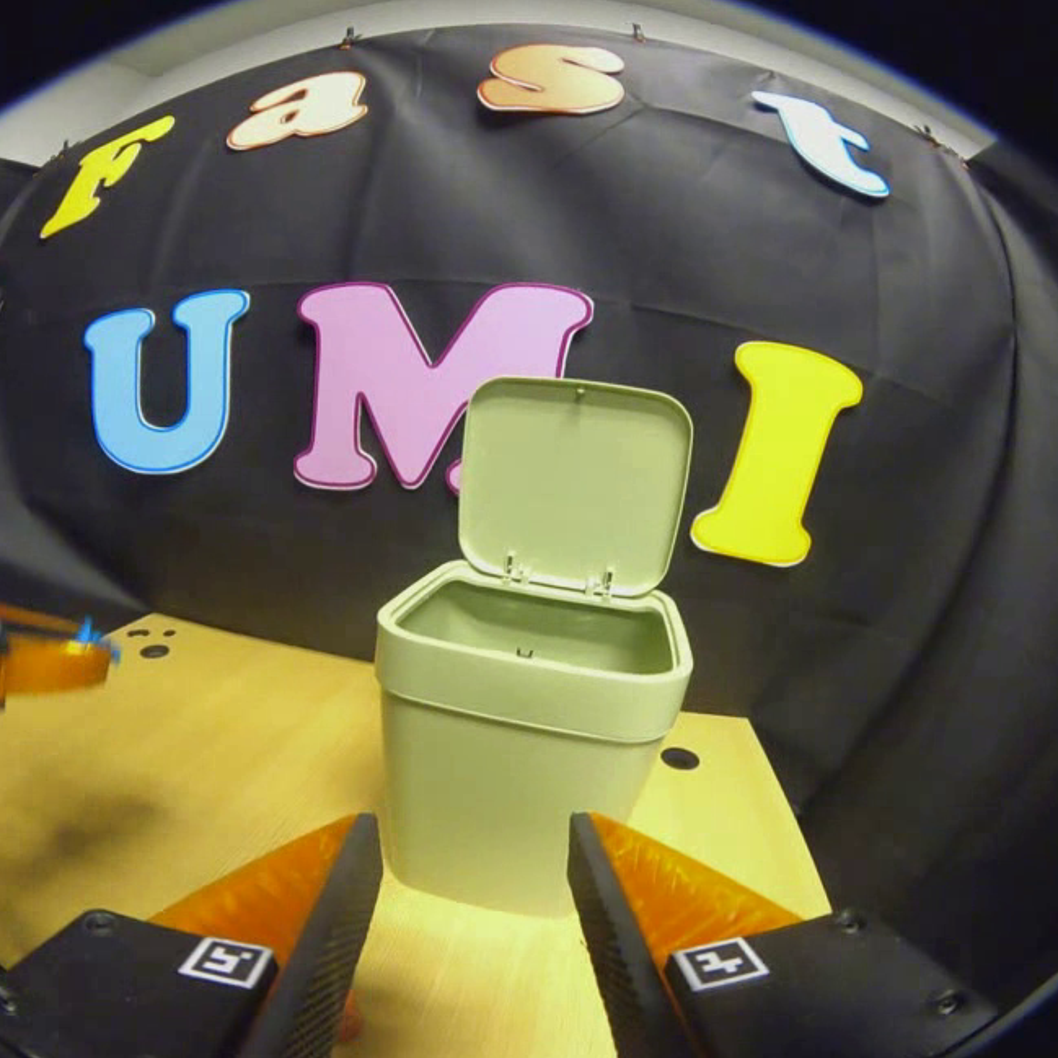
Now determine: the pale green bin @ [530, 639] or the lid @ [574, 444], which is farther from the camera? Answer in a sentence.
Looking at the pale green bin @ [530, 639] and the lid @ [574, 444], the one further back is the pale green bin.

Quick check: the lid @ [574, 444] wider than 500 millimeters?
no

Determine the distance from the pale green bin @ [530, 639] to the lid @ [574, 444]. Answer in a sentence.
The actual distance between the pale green bin @ [530, 639] and the lid @ [574, 444] is close to 210 millimeters.

